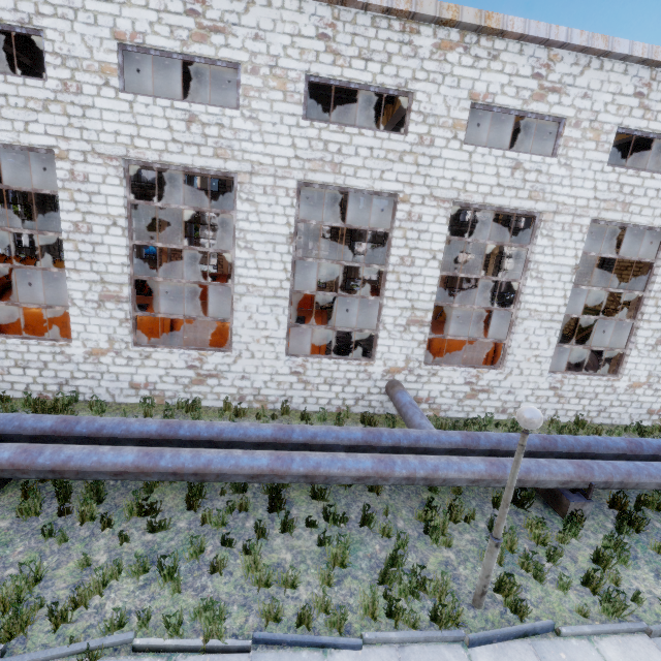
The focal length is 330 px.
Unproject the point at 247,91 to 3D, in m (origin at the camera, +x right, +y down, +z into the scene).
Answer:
(-2.11, -6.08, 8.40)

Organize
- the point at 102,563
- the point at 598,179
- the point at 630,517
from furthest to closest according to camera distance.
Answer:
the point at 598,179 > the point at 630,517 > the point at 102,563

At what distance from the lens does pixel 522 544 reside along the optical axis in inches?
257

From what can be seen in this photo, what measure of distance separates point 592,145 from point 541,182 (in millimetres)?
1728

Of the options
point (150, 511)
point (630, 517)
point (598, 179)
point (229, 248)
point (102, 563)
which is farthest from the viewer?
point (229, 248)

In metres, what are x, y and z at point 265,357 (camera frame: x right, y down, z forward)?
(-2.00, 0.85, 10.26)

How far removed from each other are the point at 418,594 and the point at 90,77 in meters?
12.9

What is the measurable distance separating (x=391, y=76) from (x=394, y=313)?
20.8 feet

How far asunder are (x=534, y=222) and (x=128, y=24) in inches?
471

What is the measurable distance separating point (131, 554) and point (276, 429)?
3180mm

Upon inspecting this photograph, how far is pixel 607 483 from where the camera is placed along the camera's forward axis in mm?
7078

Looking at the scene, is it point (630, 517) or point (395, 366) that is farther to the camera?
point (395, 366)

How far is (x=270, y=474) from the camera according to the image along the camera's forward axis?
620 centimetres

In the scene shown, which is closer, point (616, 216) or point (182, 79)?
point (616, 216)

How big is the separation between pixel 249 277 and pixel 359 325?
12.9 m

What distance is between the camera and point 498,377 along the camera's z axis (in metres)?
11.2

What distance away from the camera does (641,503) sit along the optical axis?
26.2 ft

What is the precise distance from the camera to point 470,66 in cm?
876

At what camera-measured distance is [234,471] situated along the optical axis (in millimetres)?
6121

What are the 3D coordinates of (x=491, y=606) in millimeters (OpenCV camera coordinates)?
(2568, 4418, 5285)

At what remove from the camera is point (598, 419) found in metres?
12.1

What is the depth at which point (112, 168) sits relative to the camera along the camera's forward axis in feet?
28.0

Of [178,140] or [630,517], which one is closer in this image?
[630,517]
